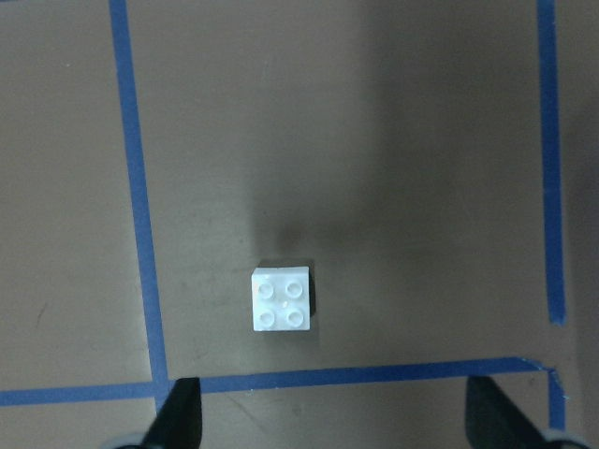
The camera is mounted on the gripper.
The span of the block from edge to edge is three centimetres.
